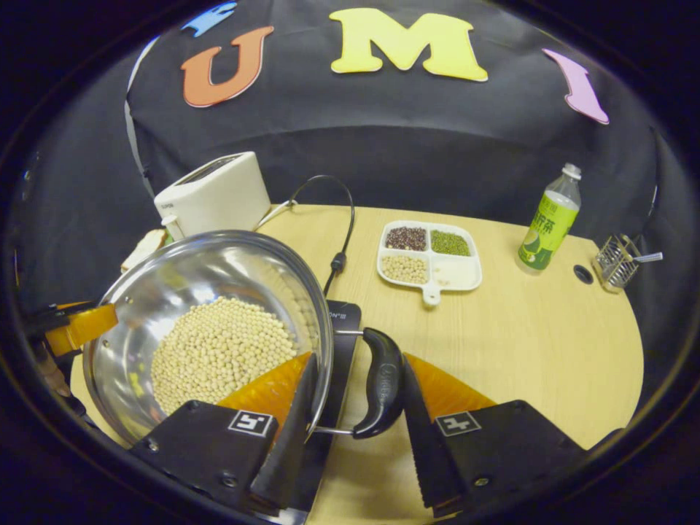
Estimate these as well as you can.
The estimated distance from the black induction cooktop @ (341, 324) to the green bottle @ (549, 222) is 33 cm.
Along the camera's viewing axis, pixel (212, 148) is 51 cm out.
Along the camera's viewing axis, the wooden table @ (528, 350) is 21 cm out.
